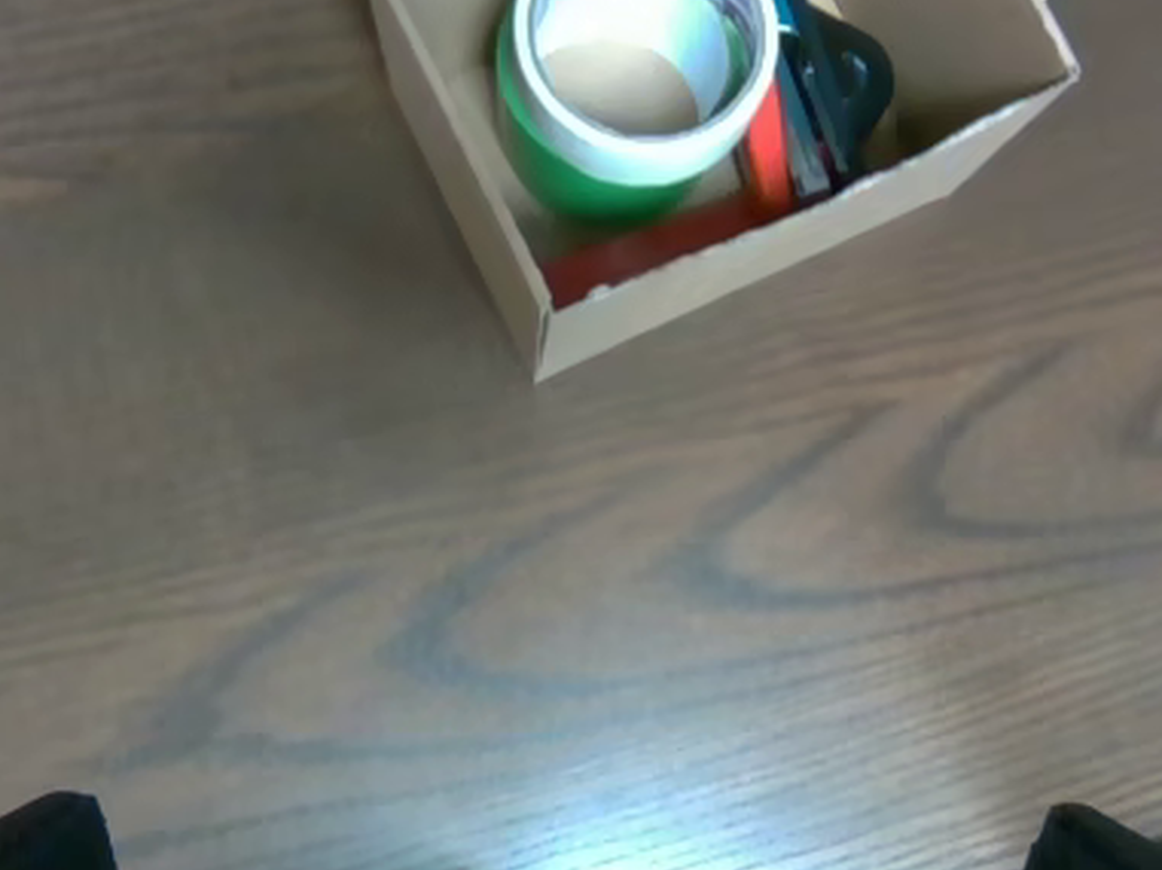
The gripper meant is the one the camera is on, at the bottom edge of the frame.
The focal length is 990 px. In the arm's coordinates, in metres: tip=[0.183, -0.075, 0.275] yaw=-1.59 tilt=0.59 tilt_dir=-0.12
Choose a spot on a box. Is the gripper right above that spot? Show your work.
Box: at (953, 7)
Where the gripper would land: (507, 689)
Error right in the picture: about 0.149 m
Error up in the picture: about 0.237 m
Picture right, in the arm's axes = (cos(yaw), sin(yaw)) = (cos(-1.59), sin(-1.59)) = (-0.019, -1.000)
Picture up, in the arm's axes = (-sin(yaw), cos(yaw)) = (1.000, -0.019)
Move = error right * picture right + error up * picture up = 0.149 * (-0.019, -1.000) + 0.237 * (1.000, -0.019) = (0.234, -0.154) m
New position = tip + move = (0.183, -0.075) + (0.234, -0.154) = (0.417, -0.229) m
Length of the move = sqrt(0.234^2 + (-0.154)^2) = 0.280 m
Lined up (within 0.02 m)? 0.280 >= 0.02, so no
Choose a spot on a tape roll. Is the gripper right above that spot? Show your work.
Tape roll: at (666, 1)
Where the gripper would land: (507, 689)
Error right in the picture: about 0.053 m
Error up in the picture: about 0.251 m
Picture right, in the arm's axes = (cos(yaw), sin(yaw)) = (cos(-1.59), sin(-1.59)) = (-0.019, -1.000)
Picture up, in the arm's axes = (-sin(yaw), cos(yaw)) = (1.000, -0.019)
Move = error right * picture right + error up * picture up = 0.053 * (-0.019, -1.000) + 0.251 * (1.000, -0.019) = (0.250, -0.058) m
New position = tip + move = (0.183, -0.075) + (0.250, -0.058) = (0.433, -0.133) m
Length of the move = sqrt(0.250^2 + (-0.058)^2) = 0.257 m
Lined up (within 0.02 m)? 0.257 >= 0.02, so no
